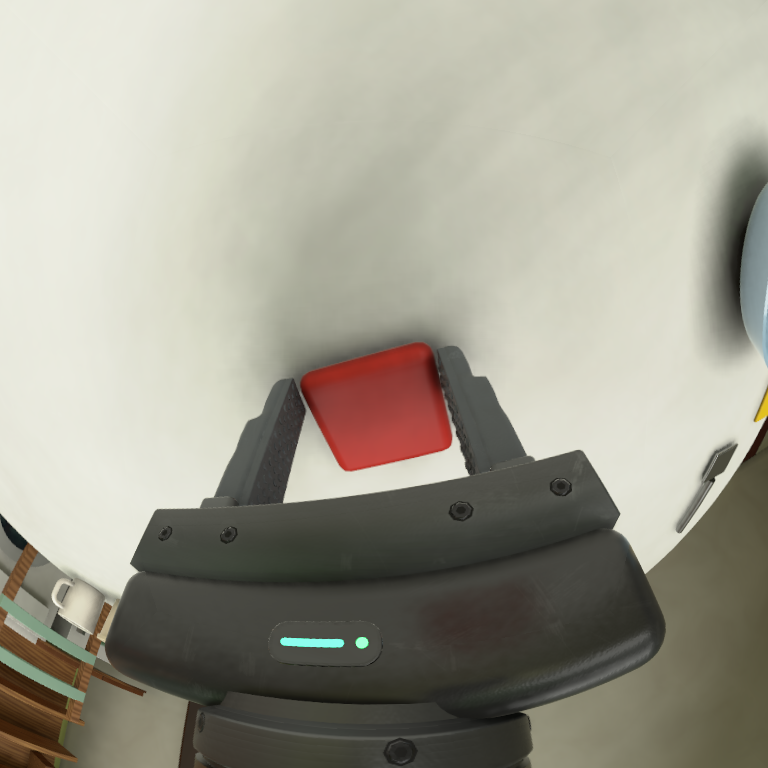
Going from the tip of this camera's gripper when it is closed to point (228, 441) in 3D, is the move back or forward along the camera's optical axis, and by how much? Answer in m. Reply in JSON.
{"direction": "forward", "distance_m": 0.034}

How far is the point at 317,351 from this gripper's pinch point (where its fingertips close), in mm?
29

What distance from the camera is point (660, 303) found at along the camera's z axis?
146 mm

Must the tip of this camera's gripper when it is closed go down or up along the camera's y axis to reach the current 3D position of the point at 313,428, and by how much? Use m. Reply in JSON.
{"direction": "down", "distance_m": 0.026}

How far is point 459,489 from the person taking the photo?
64 millimetres

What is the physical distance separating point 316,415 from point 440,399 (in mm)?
60

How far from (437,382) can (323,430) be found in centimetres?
6.1

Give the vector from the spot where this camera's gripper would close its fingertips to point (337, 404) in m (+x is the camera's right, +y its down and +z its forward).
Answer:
(-0.014, 0.011, 0.000)

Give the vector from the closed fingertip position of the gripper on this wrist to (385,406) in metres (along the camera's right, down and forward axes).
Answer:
(0.008, 0.012, 0.001)

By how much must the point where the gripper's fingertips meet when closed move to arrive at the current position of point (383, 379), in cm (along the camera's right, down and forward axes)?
(0.7, -0.1, -0.6)

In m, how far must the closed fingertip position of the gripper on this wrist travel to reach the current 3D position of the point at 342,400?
0.015

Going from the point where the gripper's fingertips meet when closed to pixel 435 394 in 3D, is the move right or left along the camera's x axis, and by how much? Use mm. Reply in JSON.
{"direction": "right", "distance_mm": 31}

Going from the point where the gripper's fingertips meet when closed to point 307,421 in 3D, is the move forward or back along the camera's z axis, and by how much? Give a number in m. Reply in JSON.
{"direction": "forward", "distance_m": 0.027}

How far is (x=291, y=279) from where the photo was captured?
14.0 centimetres

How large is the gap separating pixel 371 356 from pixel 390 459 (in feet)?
0.192

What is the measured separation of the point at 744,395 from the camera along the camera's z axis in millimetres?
187

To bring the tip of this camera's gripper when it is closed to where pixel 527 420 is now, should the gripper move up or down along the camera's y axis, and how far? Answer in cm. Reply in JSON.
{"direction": "down", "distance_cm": 2.3}

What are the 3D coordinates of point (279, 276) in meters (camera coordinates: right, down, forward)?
(-0.046, -0.048, 0.139)

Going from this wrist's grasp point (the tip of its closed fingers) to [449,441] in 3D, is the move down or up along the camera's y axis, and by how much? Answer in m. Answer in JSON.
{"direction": "down", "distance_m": 0.031}

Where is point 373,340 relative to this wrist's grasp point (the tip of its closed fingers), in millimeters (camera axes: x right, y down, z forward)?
(3, -19, 3)
